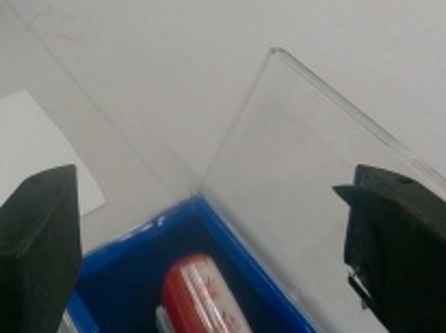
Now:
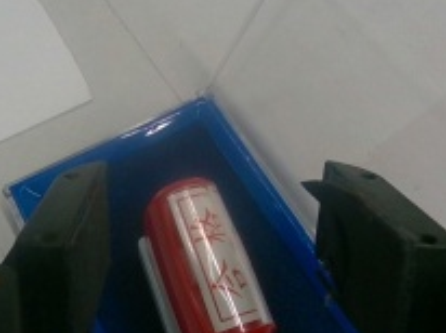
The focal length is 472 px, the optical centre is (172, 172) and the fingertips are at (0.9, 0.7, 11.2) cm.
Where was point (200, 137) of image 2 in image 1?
[196, 227]
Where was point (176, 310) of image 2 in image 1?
out of view
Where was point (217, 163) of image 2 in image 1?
[212, 246]
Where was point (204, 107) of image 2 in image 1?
[197, 203]
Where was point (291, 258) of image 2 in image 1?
[277, 318]
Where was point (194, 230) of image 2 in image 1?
[200, 291]
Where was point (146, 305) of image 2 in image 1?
out of view
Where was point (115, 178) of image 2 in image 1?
[131, 263]
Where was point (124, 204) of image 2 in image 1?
[142, 283]
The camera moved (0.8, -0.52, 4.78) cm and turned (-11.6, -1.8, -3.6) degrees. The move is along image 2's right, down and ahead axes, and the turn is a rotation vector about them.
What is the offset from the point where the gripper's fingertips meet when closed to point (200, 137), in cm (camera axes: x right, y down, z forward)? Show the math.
In image 1: (196, 227)
Lens distortion: small, but the parallax is too slight for a reliable depth
Depth by eye: about 17.8 cm
Right of the camera = (x - centre x) * depth / focal length = (200 - 172) * 17.8 / 472 = 1.1 cm
Down from the camera = (y - centre y) * depth / focal length = (137 - 172) * 17.8 / 472 = -1.3 cm
Offset = (right, down, depth) - fingertips = (1.1, -1.3, 17.8) - (0.9, 0.7, 11.2) = (0.2, -2.0, 6.6) cm
Would closing now pinch that exact spot? no
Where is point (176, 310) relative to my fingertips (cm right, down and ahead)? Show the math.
In image 1: out of view, so can't triangulate
Depth by eye: about 12.9 cm
Right of the camera = (x - centre x) * depth / focal length = (176 - 172) * 12.9 / 472 = 0.1 cm
Down from the camera = (y - centre y) * depth / focal length = (310 - 172) * 12.9 / 472 = 3.8 cm
Offset = (right, down, depth) - fingertips = (0.1, 3.8, 12.9) - (0.9, 0.7, 11.2) = (-0.8, 3.1, 1.7) cm
Would closing now pinch that exact spot? no
